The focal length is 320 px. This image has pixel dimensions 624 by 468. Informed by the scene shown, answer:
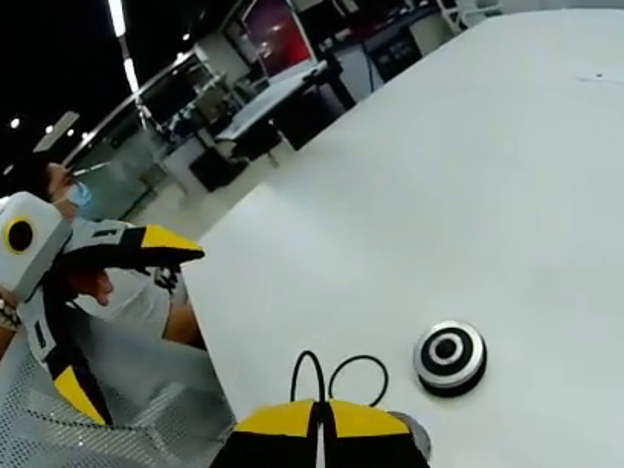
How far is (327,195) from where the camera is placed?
419 mm

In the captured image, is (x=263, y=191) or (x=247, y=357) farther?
(x=263, y=191)

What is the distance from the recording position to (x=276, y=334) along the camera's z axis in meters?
0.277

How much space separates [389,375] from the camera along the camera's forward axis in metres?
0.189

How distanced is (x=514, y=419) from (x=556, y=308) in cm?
7.3

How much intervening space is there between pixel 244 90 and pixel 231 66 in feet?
2.438

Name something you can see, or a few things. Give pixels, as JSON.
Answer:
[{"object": "thin black rubber ring", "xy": [299, 378]}]

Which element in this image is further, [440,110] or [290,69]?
[290,69]

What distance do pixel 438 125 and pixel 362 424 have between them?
409 mm

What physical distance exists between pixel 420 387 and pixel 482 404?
4.1 cm

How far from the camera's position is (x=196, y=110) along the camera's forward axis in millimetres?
3518

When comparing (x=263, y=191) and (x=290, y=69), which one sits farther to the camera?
(x=290, y=69)

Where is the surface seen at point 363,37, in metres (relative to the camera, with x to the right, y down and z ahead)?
(0.345, -1.352, 1.899)

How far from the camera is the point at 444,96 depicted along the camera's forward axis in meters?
0.465

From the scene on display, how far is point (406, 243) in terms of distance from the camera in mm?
274

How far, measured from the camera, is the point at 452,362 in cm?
15.2

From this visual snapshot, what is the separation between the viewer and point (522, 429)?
0.383ft

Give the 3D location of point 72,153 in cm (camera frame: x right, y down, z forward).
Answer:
(-406.1, -138.6, 424.7)
